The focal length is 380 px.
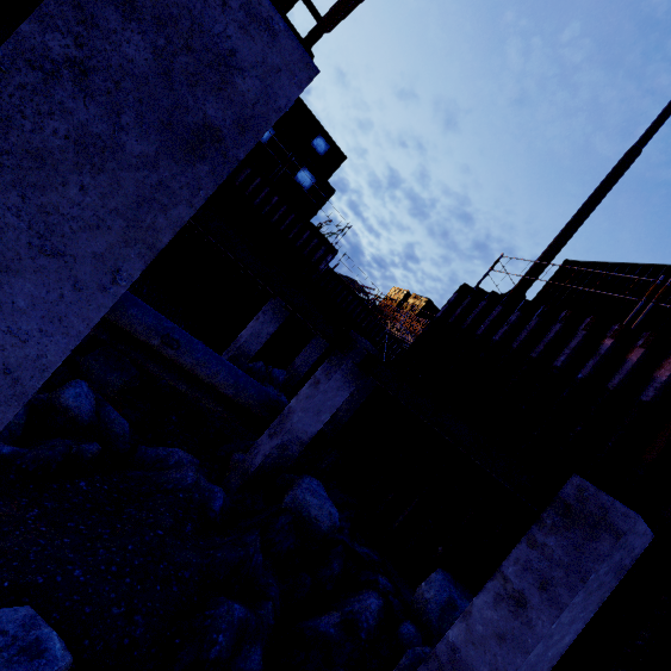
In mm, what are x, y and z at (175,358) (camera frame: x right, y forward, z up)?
(-3557, 8322, -494)

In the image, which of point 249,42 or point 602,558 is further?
point 602,558

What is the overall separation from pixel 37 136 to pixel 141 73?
1.12ft

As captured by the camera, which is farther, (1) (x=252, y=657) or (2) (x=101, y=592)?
(1) (x=252, y=657)

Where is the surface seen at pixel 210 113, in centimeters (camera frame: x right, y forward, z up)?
(-40, 118, 71)

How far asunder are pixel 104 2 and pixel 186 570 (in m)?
5.67

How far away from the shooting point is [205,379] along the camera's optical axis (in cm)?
881

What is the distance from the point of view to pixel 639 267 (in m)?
9.40

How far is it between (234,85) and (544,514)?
461cm

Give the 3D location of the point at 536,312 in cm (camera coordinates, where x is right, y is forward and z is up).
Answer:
(447, 869, 52)

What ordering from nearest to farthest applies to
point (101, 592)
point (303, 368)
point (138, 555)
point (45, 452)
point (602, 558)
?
point (602, 558) → point (101, 592) → point (138, 555) → point (45, 452) → point (303, 368)

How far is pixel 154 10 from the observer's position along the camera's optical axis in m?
1.04

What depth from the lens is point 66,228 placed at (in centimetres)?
111

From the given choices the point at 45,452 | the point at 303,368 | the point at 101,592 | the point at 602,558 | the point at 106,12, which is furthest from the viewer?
the point at 303,368

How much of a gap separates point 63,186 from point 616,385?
7.97 m

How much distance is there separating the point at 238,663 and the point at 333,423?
10.5 meters

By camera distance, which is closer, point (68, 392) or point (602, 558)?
point (602, 558)

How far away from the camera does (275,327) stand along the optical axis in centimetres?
1231

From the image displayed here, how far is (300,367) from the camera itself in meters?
19.0

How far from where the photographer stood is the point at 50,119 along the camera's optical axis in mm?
1017

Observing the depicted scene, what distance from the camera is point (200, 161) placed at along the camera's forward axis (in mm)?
1209

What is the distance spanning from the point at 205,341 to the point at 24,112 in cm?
1555

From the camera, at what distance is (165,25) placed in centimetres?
106
